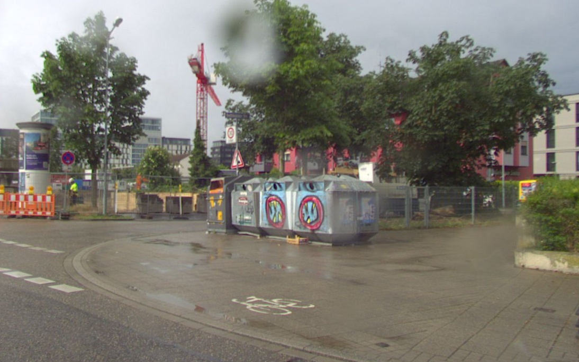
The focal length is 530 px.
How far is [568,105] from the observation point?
72.6 feet

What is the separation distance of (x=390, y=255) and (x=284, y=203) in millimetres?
3613

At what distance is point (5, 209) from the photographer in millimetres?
21574

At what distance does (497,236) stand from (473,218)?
7.85 metres

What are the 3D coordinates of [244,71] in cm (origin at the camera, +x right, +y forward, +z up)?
(-167, 1904, 384)

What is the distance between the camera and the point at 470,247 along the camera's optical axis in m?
12.2

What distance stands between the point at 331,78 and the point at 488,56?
909 cm

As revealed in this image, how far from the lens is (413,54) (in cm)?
2257

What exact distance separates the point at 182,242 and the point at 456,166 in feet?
41.7

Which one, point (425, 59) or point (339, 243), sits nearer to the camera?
point (339, 243)

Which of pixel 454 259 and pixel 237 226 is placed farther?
pixel 237 226

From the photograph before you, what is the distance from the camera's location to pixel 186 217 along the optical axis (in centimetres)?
2731

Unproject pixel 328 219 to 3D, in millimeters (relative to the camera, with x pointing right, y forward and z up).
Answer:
(829, 12239, -833)

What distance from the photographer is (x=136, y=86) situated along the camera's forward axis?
82.2 ft

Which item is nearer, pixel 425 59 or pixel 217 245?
pixel 217 245

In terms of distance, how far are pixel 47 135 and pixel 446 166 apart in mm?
17613

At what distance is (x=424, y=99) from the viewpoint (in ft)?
72.0

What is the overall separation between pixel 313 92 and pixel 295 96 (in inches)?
29.0

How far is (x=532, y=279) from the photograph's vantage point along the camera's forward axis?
923 centimetres

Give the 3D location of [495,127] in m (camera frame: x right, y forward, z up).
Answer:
(8.13, 22.84, 2.12)

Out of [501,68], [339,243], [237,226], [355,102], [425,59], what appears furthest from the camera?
[355,102]

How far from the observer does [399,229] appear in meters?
18.6

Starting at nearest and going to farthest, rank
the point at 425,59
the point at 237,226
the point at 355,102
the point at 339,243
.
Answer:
the point at 339,243 < the point at 237,226 < the point at 425,59 < the point at 355,102
